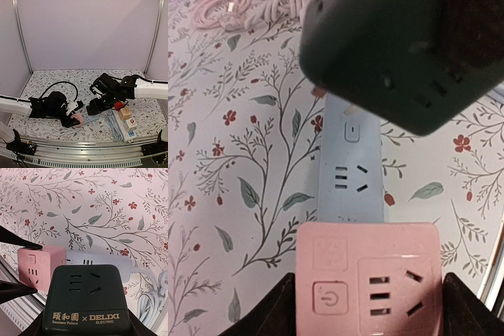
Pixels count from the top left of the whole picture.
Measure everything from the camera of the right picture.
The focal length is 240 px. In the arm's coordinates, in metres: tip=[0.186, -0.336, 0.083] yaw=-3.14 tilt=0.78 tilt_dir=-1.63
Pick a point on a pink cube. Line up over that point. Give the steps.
Pink cube: at (379, 276)
Going straight down, the gripper lands at: (370, 288)
Error right in the image: about 0.002 m
Error up in the image: about 0.007 m
Image right, in the arm's axes = (cos(yaw), sin(yaw)) = (cos(-3.14), sin(-3.14)) = (-1.000, -0.002)
Image up, in the arm's axes = (-sin(yaw), cos(yaw)) = (0.002, -1.000)
Move = error right * image right + error up * image up = 0.002 * (-1.000, -0.002) + 0.007 * (0.002, -1.000) = (-0.002, -0.007) m
Goal = tip + move = (0.186, -0.336) + (-0.002, -0.007) = (0.184, -0.343) m
Length of the move = sqrt((-0.002)^2 + (-0.007)^2) = 0.007 m
Lined up to begin with (within 0.02 m)? 0.007 < 0.02, so yes
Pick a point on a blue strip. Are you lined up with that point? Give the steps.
Blue strip: at (351, 168)
Going straight down, the gripper lands at: (370, 288)
Error right in the image: about -0.011 m
Error up in the image: about 0.071 m
Image right, in the arm's axes = (cos(yaw), sin(yaw)) = (cos(-3.14), sin(-3.14)) = (-1.000, -0.002)
Image up, in the arm's axes = (-sin(yaw), cos(yaw)) = (0.002, -1.000)
Move = error right * image right + error up * image up = -0.011 * (-1.000, -0.002) + 0.071 * (0.002, -1.000) = (0.011, -0.071) m
Goal = tip + move = (0.186, -0.336) + (0.011, -0.071) = (0.197, -0.407) m
Length of the move = sqrt(0.011^2 + (-0.071)^2) = 0.072 m
Lined up (within 0.02 m)? 0.072 >= 0.02, so no
